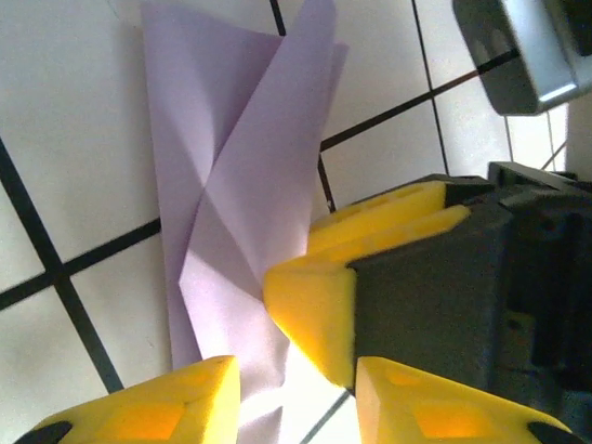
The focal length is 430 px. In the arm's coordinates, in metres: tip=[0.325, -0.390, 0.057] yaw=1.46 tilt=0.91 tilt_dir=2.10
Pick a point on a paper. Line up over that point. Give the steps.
Paper: at (238, 175)
Where the gripper would land: (183, 340)
Error right in the picture ≈ 0.017 m
Error up in the picture ≈ 0.050 m
Picture right, in the arm's axes = (cos(yaw), sin(yaw)) = (cos(1.46), sin(1.46)) = (0.111, 0.994)
Picture up, in the arm's axes = (-sin(yaw), cos(yaw)) = (-0.994, 0.111)
Move = error right × picture right + error up × picture up = 0.017 × (0.111, 0.994) + 0.050 × (-0.994, 0.111) = (-0.048, 0.022) m
Goal = tip + move = (0.325, -0.390) + (-0.048, 0.022) = (0.277, -0.368) m
Distance to move = √((-0.048)² + 0.022²) = 0.053 m
Lined up already (within 0.02 m)? 0.053 ≥ 0.02, so no
